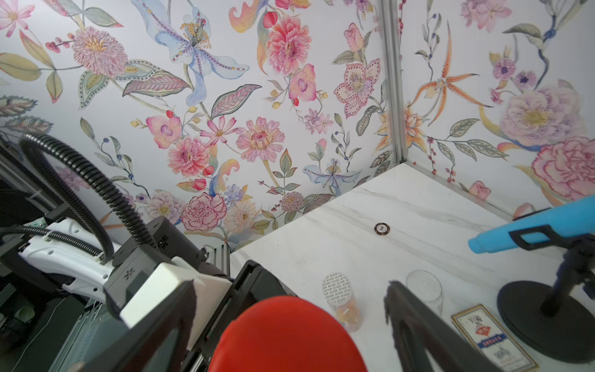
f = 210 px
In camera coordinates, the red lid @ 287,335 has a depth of 8 cm.
